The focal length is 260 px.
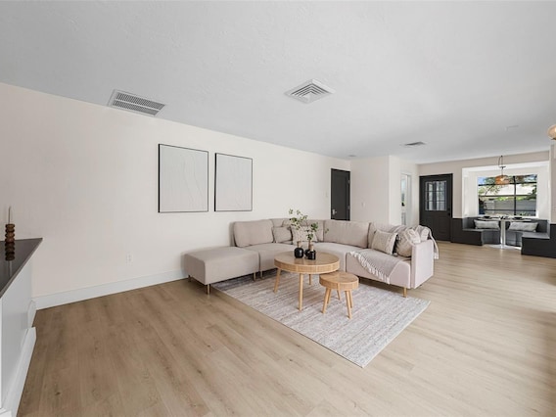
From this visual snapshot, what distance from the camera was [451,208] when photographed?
7.96 m

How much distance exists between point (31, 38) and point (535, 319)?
206 inches

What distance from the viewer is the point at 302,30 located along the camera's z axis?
1.85 metres

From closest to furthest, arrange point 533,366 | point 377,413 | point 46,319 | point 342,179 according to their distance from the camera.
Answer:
1. point 377,413
2. point 533,366
3. point 46,319
4. point 342,179

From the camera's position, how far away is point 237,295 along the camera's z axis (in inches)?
133

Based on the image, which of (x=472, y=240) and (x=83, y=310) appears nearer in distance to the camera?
(x=83, y=310)

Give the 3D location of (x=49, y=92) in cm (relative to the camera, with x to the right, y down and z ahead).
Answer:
(-256, -130, 283)

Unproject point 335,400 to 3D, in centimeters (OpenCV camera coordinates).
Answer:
(36, 120, 160)

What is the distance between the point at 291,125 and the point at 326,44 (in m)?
2.13

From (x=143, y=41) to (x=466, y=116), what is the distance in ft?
13.6

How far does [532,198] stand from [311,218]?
283 inches

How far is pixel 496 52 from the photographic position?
214cm

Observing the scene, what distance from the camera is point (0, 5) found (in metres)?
1.57

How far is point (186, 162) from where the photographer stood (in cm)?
399

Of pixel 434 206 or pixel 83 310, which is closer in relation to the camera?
pixel 83 310

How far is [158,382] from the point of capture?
1.75 meters

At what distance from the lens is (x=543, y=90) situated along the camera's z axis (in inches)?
114

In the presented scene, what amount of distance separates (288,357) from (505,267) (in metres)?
5.07

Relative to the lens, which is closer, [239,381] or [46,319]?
[239,381]

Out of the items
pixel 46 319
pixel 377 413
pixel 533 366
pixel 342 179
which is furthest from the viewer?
pixel 342 179

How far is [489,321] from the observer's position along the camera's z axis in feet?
8.83

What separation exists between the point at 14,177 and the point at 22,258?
1.64 m

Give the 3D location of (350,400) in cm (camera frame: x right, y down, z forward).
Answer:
(45, 120, 161)
